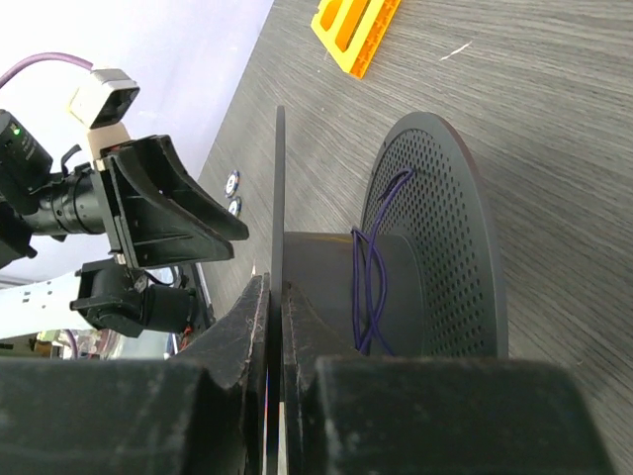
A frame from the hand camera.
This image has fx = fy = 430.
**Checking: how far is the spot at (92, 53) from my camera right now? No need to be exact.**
25 inches.

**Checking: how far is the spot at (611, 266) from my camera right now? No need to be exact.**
8 inches.

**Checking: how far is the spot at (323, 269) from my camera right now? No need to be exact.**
7 inches.

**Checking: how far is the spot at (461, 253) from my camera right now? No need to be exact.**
6 inches.

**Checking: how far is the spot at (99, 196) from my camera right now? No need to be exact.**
13 inches.

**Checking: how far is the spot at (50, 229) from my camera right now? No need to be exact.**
15 inches.

